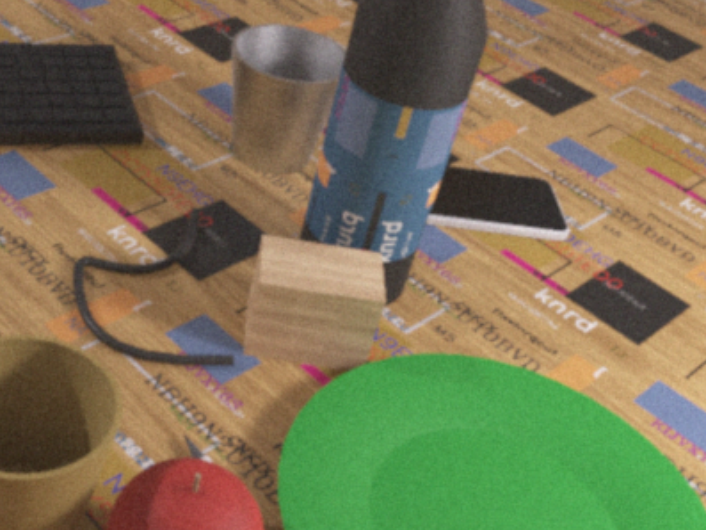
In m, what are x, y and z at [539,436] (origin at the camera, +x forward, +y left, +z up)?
(0.647, -0.106, -0.099)

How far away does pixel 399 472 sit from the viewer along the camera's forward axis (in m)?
0.603

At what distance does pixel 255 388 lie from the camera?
63.2 cm

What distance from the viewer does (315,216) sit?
68.9cm

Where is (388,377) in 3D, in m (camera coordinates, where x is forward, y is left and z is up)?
(0.646, -0.020, -0.066)

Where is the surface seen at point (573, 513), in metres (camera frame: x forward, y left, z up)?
(0.611, -0.118, -0.134)

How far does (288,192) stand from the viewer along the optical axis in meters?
0.796

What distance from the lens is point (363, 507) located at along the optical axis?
0.576m

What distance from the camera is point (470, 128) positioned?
92.8 cm

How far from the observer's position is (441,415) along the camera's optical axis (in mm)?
642

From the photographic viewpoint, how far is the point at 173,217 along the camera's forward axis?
0.741 metres

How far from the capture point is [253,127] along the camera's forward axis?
2.571 ft
